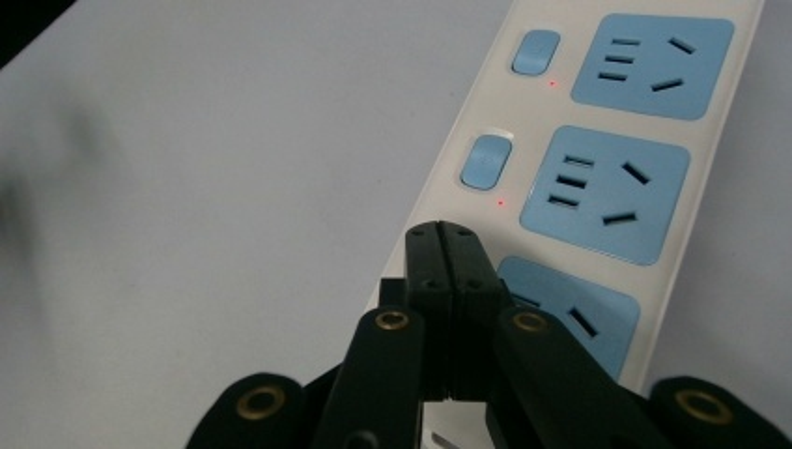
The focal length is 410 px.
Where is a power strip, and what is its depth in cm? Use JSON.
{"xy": [598, 176], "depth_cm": 10.9}
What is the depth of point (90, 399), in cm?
18.4
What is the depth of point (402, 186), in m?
0.163
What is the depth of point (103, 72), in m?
0.291
